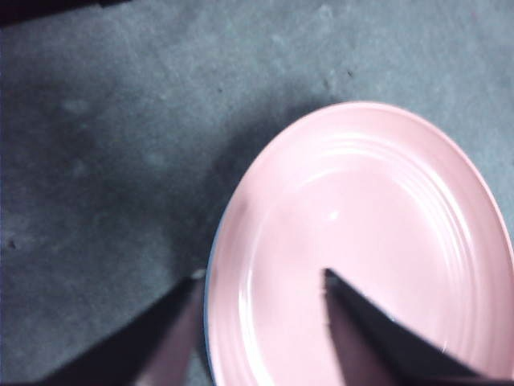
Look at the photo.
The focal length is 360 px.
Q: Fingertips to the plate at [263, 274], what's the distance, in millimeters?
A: 65 mm.
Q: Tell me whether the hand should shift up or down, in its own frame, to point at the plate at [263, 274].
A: Down.
